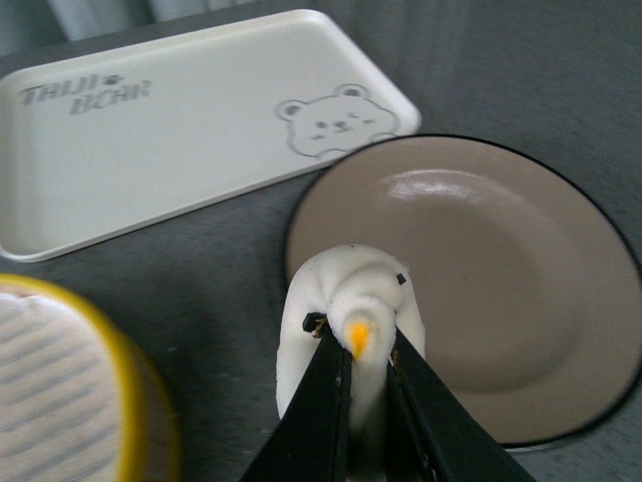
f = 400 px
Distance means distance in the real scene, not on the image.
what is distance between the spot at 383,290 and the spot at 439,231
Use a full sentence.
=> The Euclidean distance from the spot at 383,290 to the spot at 439,231 measures 225 millimetres.
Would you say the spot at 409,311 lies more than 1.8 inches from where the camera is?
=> Yep.
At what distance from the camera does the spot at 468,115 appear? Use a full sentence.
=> From the lens, the spot at 468,115 is about 402 millimetres away.
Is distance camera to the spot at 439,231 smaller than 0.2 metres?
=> Nope.
